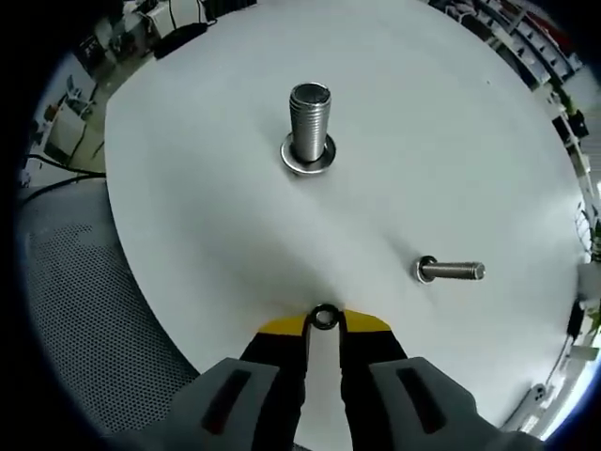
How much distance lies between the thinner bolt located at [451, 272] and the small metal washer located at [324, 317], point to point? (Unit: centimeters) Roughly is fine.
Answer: Roughly 9 cm
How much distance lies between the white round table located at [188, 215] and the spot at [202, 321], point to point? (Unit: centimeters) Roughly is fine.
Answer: Roughly 8 cm
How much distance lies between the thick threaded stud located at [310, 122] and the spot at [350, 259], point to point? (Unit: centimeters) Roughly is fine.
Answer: Roughly 9 cm
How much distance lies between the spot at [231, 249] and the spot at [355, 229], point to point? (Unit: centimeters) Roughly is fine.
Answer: Roughly 9 cm
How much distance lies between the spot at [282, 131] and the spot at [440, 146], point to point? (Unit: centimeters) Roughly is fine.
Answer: Roughly 15 cm
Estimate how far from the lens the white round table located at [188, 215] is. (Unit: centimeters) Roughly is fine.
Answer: Roughly 13 cm
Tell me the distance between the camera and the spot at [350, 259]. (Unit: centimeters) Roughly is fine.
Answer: Roughly 13 cm
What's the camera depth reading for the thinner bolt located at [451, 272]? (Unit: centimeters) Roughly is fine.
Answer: Roughly 9 cm
